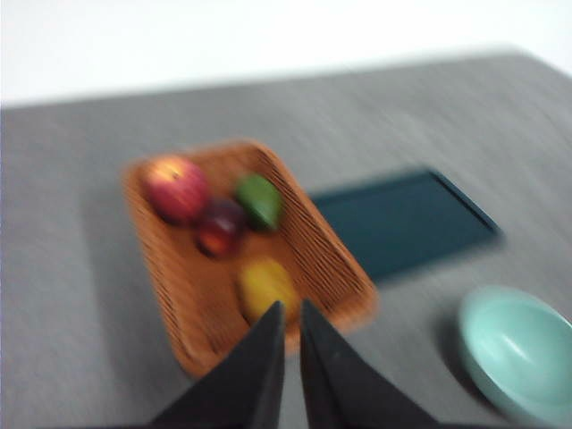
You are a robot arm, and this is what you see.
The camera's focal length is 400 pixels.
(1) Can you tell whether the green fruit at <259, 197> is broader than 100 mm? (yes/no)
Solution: no
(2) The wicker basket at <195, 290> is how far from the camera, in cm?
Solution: It's roughly 44.1 cm from the lens.
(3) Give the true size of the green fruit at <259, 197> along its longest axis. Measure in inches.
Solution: It's 2.8 in long.
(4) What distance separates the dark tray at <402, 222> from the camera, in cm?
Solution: Its depth is about 56.7 cm.
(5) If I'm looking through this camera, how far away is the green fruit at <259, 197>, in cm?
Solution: Around 48.7 cm.
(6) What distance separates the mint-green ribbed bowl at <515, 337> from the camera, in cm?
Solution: Roughly 42.8 cm from the viewpoint.
